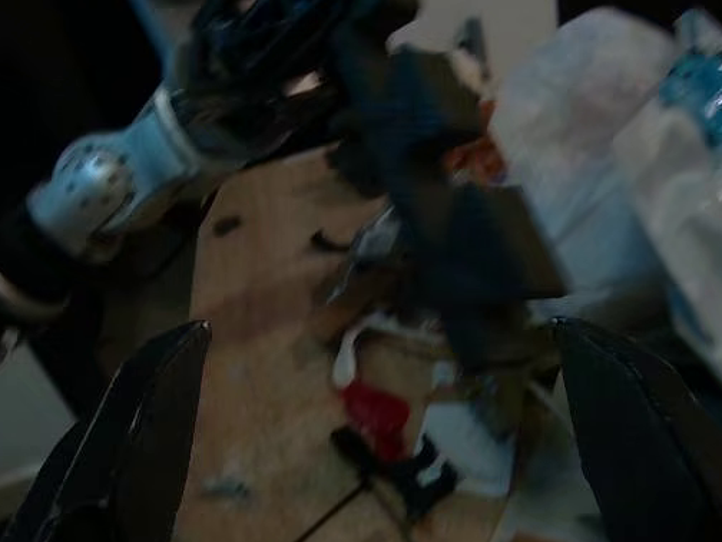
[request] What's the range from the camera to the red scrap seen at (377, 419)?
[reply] about 30.9 cm
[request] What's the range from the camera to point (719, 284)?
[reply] about 20.4 cm
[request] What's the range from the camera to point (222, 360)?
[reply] about 40.4 cm
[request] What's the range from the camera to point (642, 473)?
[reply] about 8.1 cm
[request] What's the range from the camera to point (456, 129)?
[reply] about 18.6 cm
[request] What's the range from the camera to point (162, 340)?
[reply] about 9.9 cm
